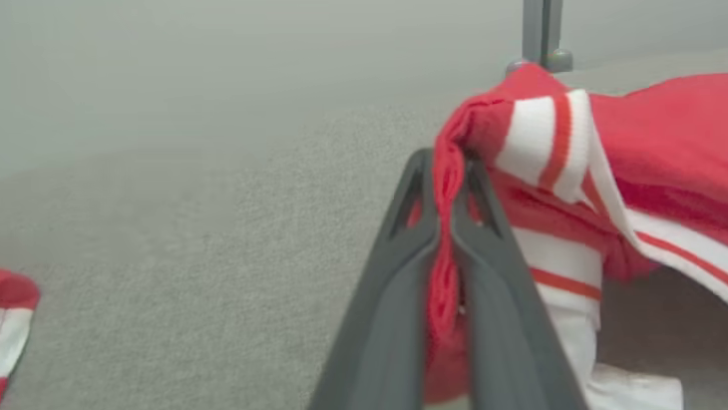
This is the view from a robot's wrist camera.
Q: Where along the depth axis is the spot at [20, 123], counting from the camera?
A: The spot at [20, 123] has a depth from the camera of 71.8 centimeters.
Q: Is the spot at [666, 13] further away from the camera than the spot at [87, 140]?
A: no
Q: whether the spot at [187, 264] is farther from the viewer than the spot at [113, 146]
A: no
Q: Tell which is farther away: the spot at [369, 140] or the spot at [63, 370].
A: Comparing the spot at [63, 370] and the spot at [369, 140], the more distant object is the spot at [369, 140].
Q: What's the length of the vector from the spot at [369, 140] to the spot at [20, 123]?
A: The spot at [369, 140] and the spot at [20, 123] sit about 58.7 centimeters from each other.
